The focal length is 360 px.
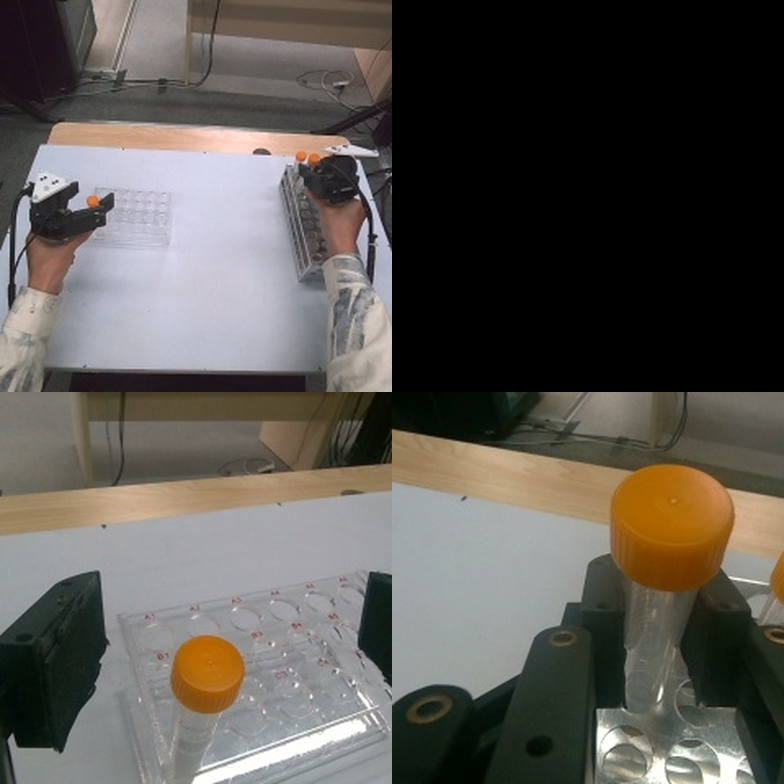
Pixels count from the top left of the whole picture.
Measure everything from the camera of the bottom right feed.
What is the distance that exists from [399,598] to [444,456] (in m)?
0.204

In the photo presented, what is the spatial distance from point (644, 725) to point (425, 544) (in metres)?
0.239

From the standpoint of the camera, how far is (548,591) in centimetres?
25.7

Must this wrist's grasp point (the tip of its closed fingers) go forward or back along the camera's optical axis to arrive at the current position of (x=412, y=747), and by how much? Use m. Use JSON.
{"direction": "back", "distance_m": 0.058}

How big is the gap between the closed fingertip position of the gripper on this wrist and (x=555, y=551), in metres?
0.178

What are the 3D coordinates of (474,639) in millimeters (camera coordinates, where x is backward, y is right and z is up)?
(-240, -73, -34)

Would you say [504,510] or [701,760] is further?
[504,510]

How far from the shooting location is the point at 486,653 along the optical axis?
0.233 m

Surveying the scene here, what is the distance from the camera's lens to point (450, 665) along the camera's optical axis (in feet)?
0.756

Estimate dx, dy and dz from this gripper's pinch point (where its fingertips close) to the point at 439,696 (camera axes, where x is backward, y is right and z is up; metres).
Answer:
(0.048, -0.045, -0.012)

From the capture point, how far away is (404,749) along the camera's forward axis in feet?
0.171

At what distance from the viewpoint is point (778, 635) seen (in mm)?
71

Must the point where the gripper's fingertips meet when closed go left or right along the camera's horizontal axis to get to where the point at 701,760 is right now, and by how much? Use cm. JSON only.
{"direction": "right", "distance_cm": 1.9}

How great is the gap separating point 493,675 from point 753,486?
4.653 feet

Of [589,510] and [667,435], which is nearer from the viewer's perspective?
[589,510]

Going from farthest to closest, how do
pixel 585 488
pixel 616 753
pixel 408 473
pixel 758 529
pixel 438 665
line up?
1. pixel 408 473
2. pixel 585 488
3. pixel 758 529
4. pixel 438 665
5. pixel 616 753

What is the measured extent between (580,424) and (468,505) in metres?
1.525

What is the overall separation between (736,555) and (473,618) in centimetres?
19.7

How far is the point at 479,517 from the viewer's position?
0.309m

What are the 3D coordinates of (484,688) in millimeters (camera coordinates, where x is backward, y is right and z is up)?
(-219, -61, -60)

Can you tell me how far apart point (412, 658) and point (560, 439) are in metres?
1.530

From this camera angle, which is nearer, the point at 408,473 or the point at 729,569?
the point at 729,569

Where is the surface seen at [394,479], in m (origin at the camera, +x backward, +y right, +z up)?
(-0.382, -0.195, 0.111)

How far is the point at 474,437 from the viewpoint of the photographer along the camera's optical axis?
1.497m

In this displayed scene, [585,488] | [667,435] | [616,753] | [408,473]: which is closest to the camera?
[616,753]

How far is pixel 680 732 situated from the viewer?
0.411ft

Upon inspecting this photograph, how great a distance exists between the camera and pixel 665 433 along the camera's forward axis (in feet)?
5.030
